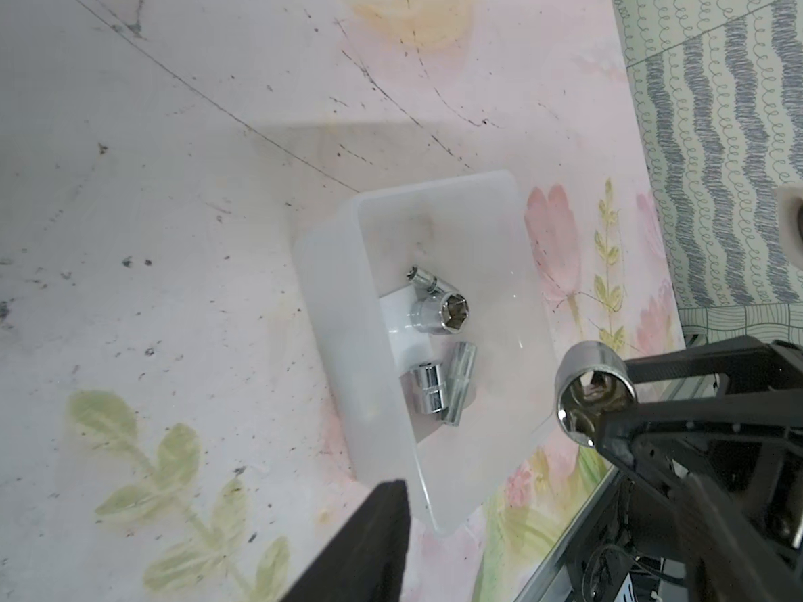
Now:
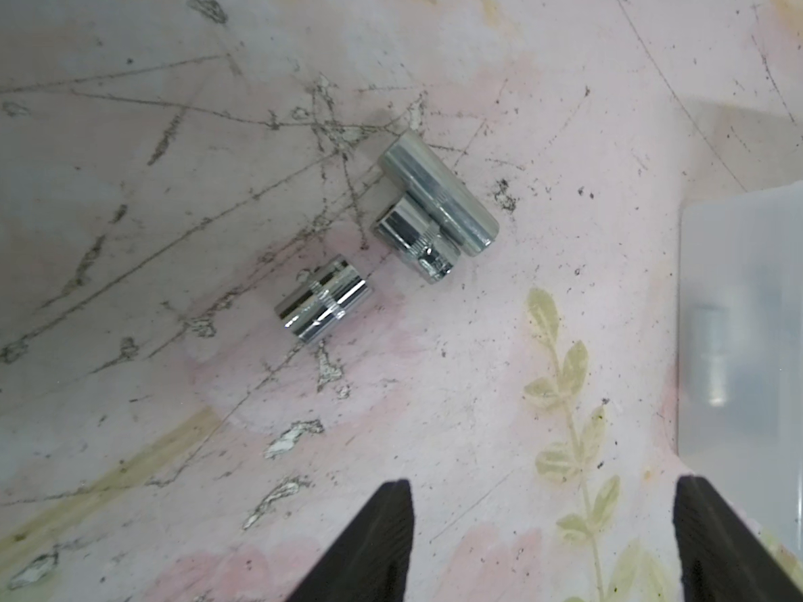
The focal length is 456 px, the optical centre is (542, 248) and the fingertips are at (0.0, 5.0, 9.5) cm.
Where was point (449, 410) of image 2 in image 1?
out of view
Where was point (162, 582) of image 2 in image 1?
out of view
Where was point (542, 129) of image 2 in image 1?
[32, 208]
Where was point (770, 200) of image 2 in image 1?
[340, 221]
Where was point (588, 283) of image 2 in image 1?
[173, 358]
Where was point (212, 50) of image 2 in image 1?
out of view
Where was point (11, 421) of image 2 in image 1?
out of view
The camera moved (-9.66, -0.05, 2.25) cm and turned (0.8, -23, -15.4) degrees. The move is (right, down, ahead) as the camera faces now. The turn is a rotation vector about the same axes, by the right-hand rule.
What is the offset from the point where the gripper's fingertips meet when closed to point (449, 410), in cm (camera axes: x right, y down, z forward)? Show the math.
In image 1: out of view, so can't triangulate
Depth ~ 18.1 cm
Right of the camera ~ -3.7 cm
Down from the camera ~ 6.0 cm
Offset = (right, down, depth) - fingertips = (-3.7, 6.0, 18.1) - (0.0, 5.0, 9.5) = (-3.7, 1.0, 8.6) cm
Would closing now pinch that exact spot? no
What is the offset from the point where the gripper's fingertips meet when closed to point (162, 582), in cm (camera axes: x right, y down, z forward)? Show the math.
In image 1: out of view, so can't triangulate
Depth ~ 13.7 cm
Right of the camera ~ -11.5 cm
Down from the camera ~ 9.5 cm
Offset = (right, down, depth) - fingertips = (-11.5, 9.5, 13.7) - (0.0, 5.0, 9.5) = (-11.5, 4.5, 4.2) cm
Would closing now pinch that exact spot? no
